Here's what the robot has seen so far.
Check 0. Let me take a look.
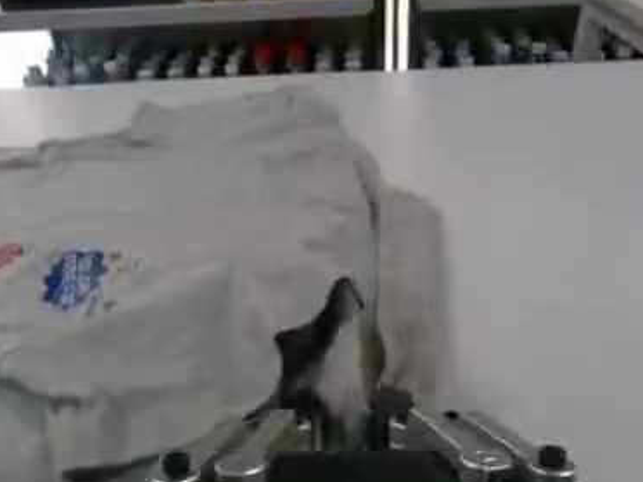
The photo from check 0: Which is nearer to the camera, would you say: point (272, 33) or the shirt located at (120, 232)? The shirt located at (120, 232)
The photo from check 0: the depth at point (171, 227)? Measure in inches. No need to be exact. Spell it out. Fifteen inches
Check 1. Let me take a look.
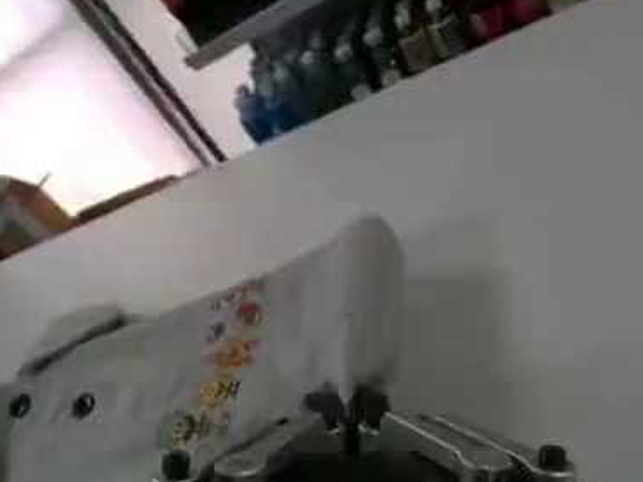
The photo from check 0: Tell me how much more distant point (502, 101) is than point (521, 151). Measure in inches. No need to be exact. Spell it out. Three inches
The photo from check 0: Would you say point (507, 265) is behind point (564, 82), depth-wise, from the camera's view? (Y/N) N
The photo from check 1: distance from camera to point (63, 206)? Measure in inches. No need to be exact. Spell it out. One hundred twelve inches
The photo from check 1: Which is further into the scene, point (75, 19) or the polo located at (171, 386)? Point (75, 19)
